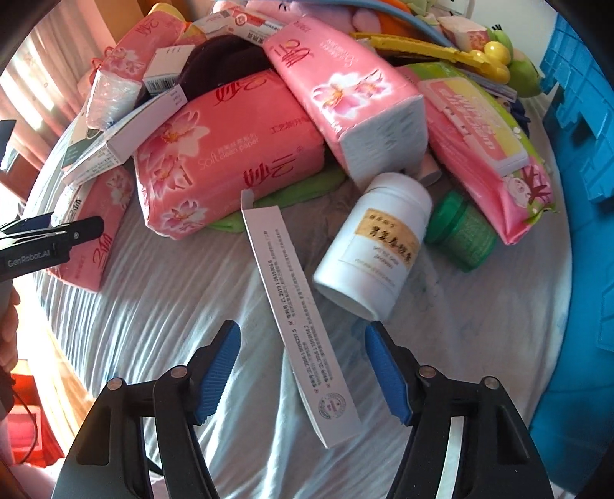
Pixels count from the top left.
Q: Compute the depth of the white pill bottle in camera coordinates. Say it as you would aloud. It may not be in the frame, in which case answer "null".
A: eleven centimetres
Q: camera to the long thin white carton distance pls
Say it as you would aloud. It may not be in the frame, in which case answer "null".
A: eleven centimetres
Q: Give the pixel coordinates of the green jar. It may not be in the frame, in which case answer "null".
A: x=460, y=238
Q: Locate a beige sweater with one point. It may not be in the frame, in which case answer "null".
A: null
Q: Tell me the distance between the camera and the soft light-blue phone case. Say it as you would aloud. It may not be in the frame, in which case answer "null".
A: null
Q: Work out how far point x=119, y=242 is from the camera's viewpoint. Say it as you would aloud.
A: seventeen centimetres
